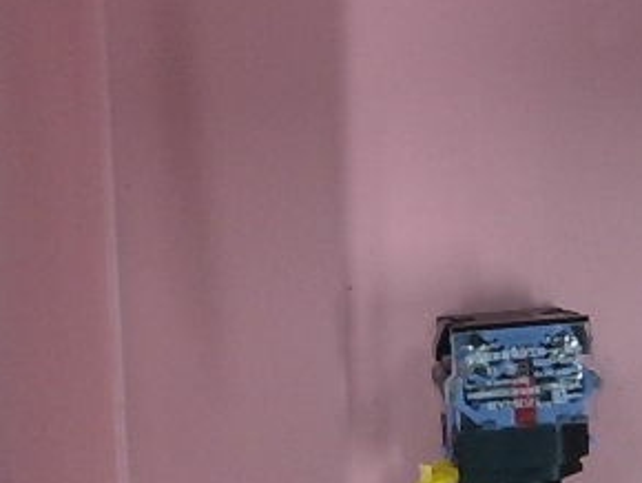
Prompt: i need the depth for the button at <521, 481>
In millimeters, please. No need to be exact.
Response: The distance between the lens and the button at <521, 481> is 225 millimetres.

Prompt: For this image, determine the depth of the spot at <435, 304>. In millimeters, please. No need to be exact.
Response: The camera is separated from the spot at <435, 304> by 254 millimetres.

Prompt: how far is the button at <521, 481> from the spot at <211, 145> in real life
In millimeters, please. No need to be exact.
Response: Going straight from the spot at <211, 145> to the button at <521, 481> covers 107 millimetres.

Prompt: distance from camera to the spot at <71, 368> in millimeters? No need to be exact.
Response: The z-distance from the camera to the spot at <71, 368> is 230 millimetres.

Prompt: how far away is the spot at <211, 145> from the camera in this shot
In millimeters, please. No need to be exact.
Response: The z-distance from the camera to the spot at <211, 145> is 249 millimetres.

